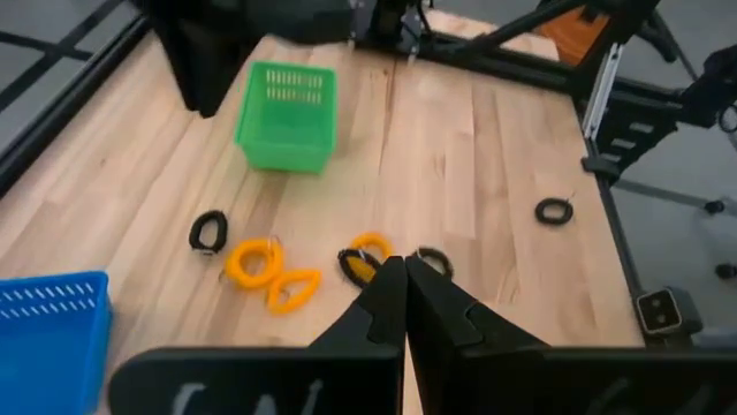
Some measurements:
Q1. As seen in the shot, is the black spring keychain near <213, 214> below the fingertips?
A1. no

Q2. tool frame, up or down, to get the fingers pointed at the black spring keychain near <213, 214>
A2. down

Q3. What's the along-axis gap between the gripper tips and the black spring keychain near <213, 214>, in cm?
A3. roughly 28.8cm

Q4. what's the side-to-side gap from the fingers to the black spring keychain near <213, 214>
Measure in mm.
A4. left 186mm

